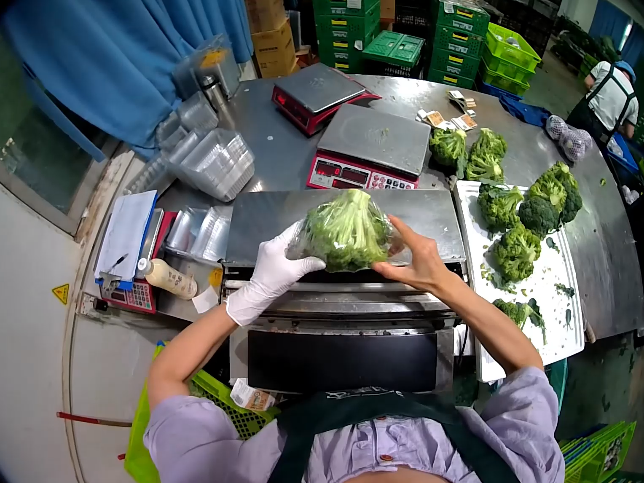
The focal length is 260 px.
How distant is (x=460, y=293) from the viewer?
1.110 ft

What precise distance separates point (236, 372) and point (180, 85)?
111.9 centimetres

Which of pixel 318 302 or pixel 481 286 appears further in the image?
pixel 481 286

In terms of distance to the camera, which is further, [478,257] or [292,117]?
[292,117]

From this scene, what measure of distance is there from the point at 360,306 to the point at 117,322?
93.3cm

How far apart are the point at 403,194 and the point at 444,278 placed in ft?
0.776

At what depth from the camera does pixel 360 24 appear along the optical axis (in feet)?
4.250

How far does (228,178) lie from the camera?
680 millimetres

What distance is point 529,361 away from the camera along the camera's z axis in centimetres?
27.1

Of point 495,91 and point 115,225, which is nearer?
point 115,225

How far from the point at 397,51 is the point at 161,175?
1.728m

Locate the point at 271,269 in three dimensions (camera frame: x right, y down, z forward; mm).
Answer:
(-69, 39, 350)

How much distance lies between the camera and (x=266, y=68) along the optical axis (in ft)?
5.211

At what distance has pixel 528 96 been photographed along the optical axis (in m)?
1.715

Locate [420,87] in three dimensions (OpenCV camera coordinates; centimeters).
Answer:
(41.9, -66.6, 92.0)

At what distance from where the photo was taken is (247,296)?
1.141ft

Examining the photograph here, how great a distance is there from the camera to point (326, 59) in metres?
1.692

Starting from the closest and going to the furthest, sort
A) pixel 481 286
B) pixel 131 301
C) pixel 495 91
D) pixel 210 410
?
pixel 210 410 < pixel 481 286 < pixel 131 301 < pixel 495 91

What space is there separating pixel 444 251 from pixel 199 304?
0.601 metres

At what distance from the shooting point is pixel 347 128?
0.694 m

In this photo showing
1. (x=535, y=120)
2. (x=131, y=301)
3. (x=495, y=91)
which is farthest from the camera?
(x=495, y=91)

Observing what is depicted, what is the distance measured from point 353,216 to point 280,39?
1709 mm

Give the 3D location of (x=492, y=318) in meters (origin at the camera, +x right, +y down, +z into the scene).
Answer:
(0.256, 0.115, 0.315)
